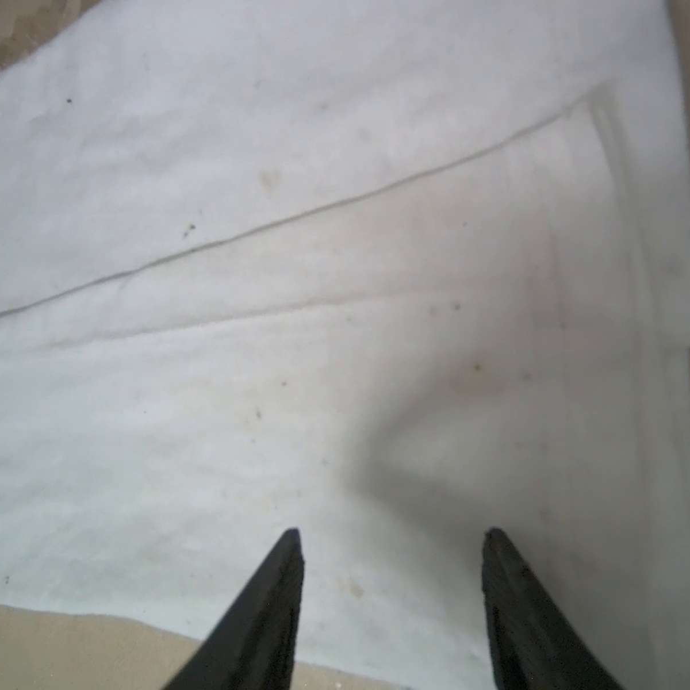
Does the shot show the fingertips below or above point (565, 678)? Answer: above
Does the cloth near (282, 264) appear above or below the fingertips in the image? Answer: above
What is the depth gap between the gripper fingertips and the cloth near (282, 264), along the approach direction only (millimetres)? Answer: 60 mm
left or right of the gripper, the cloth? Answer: left
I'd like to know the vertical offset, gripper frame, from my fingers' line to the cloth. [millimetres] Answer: 52 mm up
